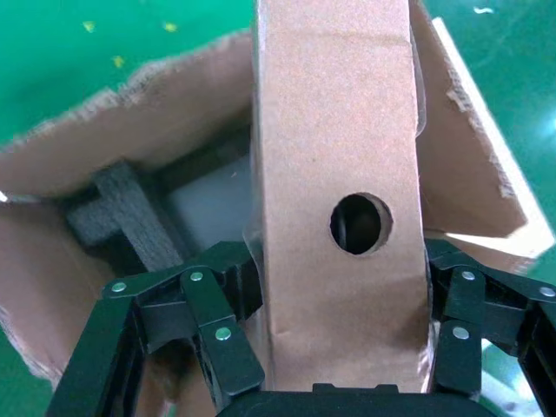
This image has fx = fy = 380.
the spot at (519,281) distance from viewpoint (millimetres)	106
less depth (the spot at (15,367) vs the spot at (155,256))	spot at (155,256)
the spot at (56,180) distance from lens (millimetres)	404
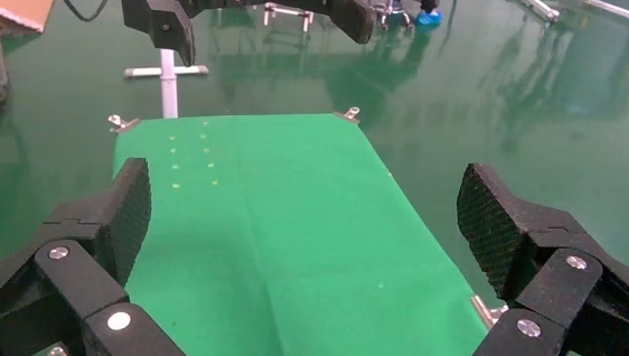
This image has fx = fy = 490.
the green tabletop at (270,232) distance from viewpoint (millimetres)	914
less depth (the spot at (253,300) vs the spot at (12,283))	spot at (12,283)
the spot at (209,298) distance from lens (millimetres)	778
